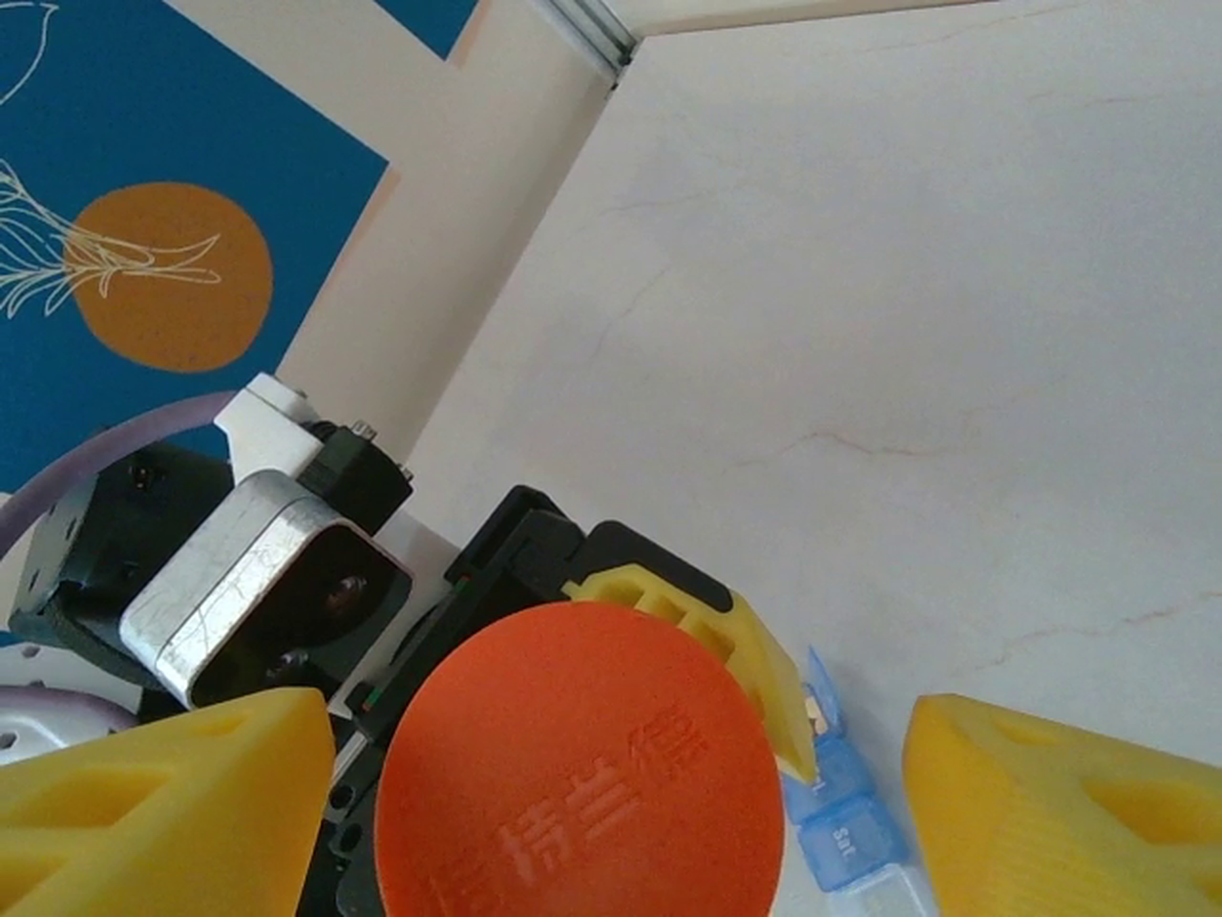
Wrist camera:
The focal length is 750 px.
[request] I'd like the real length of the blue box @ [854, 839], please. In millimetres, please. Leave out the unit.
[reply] 42
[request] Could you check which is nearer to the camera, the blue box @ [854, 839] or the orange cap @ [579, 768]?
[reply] orange cap
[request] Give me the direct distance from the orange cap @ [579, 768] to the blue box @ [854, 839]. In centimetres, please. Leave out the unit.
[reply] 29.5
